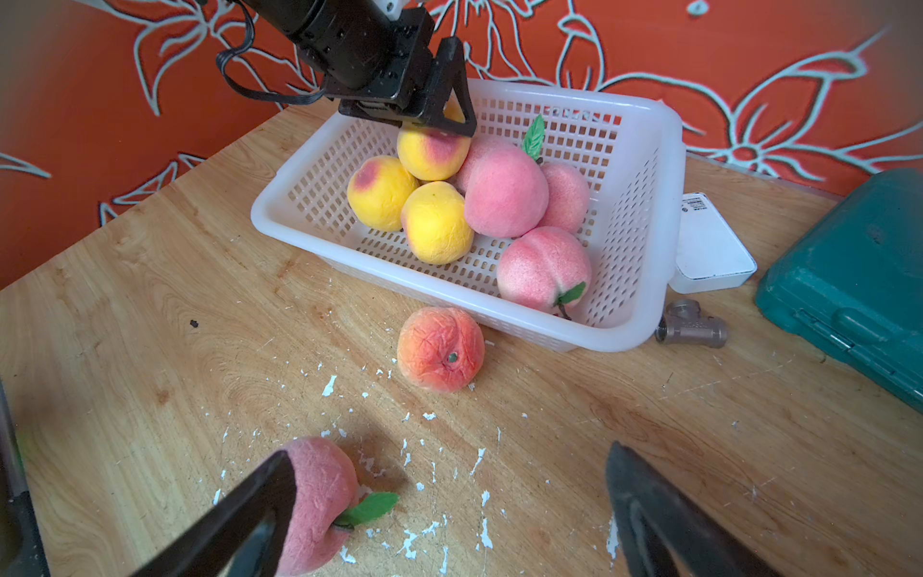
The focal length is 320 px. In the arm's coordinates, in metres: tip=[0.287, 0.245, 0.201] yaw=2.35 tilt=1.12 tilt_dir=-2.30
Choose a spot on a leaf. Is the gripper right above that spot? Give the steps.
Leaf: at (380, 503)
Going straight down, the gripper lands at: (480, 513)
Error right in the picture ≈ -0.071 m
Error up in the picture ≈ 0.004 m
Picture right, in the arm's axes = (cos(yaw), sin(yaw)) = (cos(2.35), sin(2.35)) = (-0.703, 0.711)
Picture up, in the arm's axes = (-sin(yaw), cos(yaw)) = (-0.711, -0.703)
Move = error right * picture right + error up * picture up = -0.071 * (-0.703, 0.711) + 0.004 * (-0.711, -0.703) = (0.047, -0.053) m
Target = tip + move = (0.287, 0.245) + (0.047, -0.053) = (0.334, 0.192) m
Distance to move = sqrt(0.047^2 + (-0.053)^2) = 0.071 m
Lined up (within 0.02 m)? 0.071 >= 0.02, so no
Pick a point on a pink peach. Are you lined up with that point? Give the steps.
Pink peach: at (568, 189)
Going straight down, the gripper lands at: (480, 513)
Error right in the picture ≈ 0.100 m
Error up in the picture ≈ 0.240 m
Picture right, in the arm's axes = (cos(yaw), sin(yaw)) = (cos(2.35), sin(2.35)) = (-0.703, 0.711)
Picture up, in the arm's axes = (-sin(yaw), cos(yaw)) = (-0.711, -0.703)
Move = error right * picture right + error up * picture up = 0.100 * (-0.703, 0.711) + 0.240 * (-0.711, -0.703) = (-0.241, -0.098) m
Target = tip + move = (0.287, 0.245) + (-0.241, -0.098) = (0.046, 0.147) m
Distance to move = sqrt((-0.241)^2 + (-0.098)^2) = 0.260 m
Lined up (within 0.02 m)? 0.260 >= 0.02, so no
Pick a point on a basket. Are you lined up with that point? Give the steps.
Basket: at (613, 135)
Going straight down, the gripper lands at: (480, 513)
Error right in the picture ≈ 0.159 m
Error up in the picture ≈ 0.310 m
Picture right, in the arm's axes = (cos(yaw), sin(yaw)) = (cos(2.35), sin(2.35)) = (-0.703, 0.711)
Picture up, in the arm's axes = (-sin(yaw), cos(yaw)) = (-0.711, -0.703)
Move = error right * picture right + error up * picture up = 0.159 * (-0.703, 0.711) + 0.310 * (-0.711, -0.703) = (-0.332, -0.105) m
Target = tip + move = (0.287, 0.245) + (-0.332, -0.105) = (-0.045, 0.140) m
Distance to move = sqrt((-0.332)^2 + (-0.105)^2) = 0.348 m
Lined up (within 0.02 m)? 0.348 >= 0.02, so no
